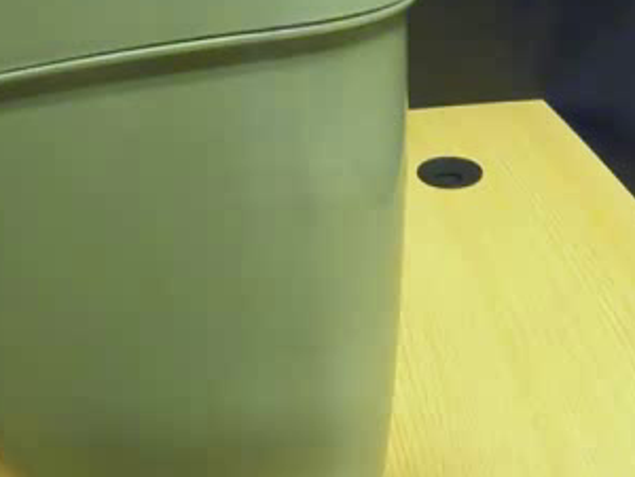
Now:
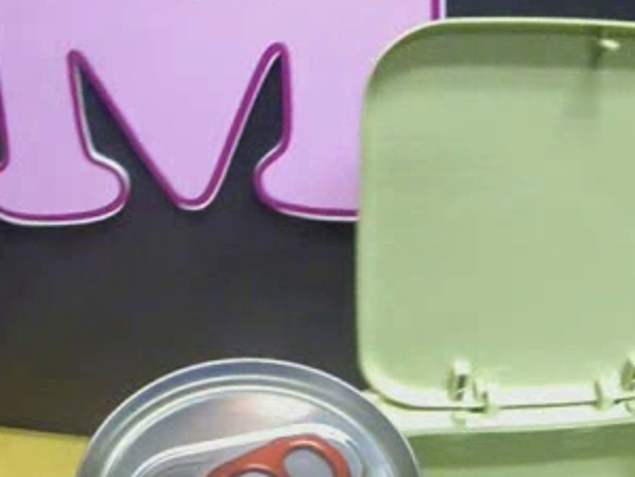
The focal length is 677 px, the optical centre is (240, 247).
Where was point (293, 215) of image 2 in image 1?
out of view
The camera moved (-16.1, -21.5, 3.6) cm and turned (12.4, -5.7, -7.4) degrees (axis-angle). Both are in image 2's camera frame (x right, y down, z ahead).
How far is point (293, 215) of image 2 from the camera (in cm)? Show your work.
Same point in image 1: out of view, so can't triangulate
Depth by eye ~ 47.4 cm
